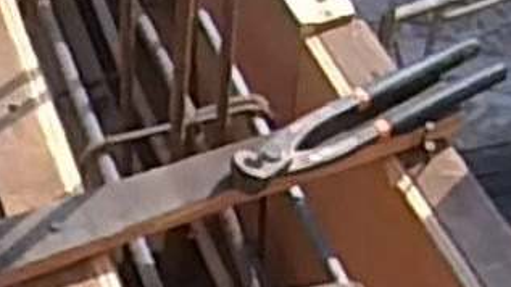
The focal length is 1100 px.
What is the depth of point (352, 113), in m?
0.725
